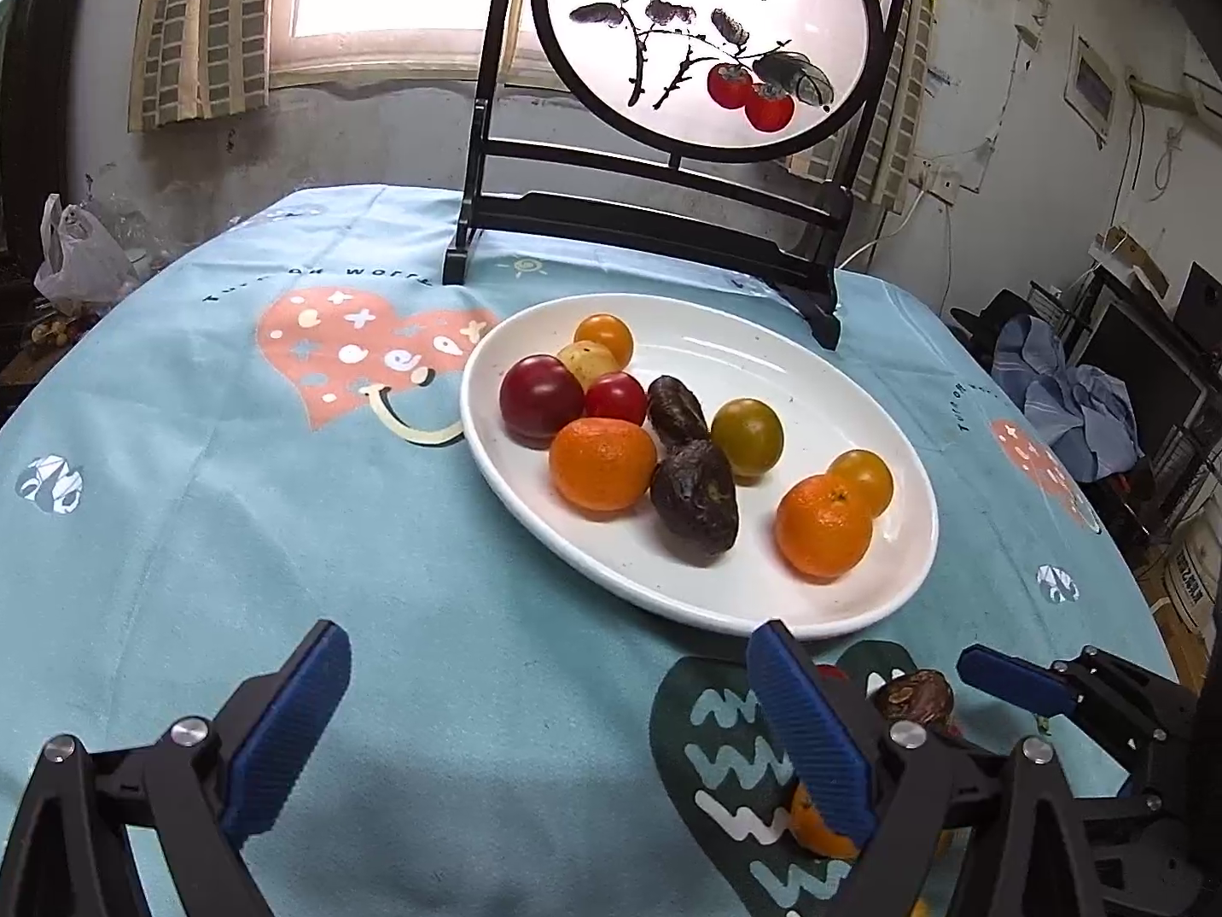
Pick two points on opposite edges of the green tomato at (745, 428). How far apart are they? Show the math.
Real span ≈ 3.9 cm
Endpoints: (727, 402), (772, 468)
Span in pixels = √((772 − 727)² + (468 − 402)²) = 80 px
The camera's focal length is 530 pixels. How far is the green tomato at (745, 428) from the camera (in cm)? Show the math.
Distance from the camera = focal length × real span / span in pixels = 530 × 3.9 / 80 = 25.8 cm
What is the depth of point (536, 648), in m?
0.178
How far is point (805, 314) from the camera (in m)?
0.461
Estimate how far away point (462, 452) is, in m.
0.244
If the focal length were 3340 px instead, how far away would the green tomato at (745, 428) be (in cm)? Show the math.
Distance from the camera = focal length × real span / span in pixels = 3340 × 3.9 / 80 = 162.8 cm
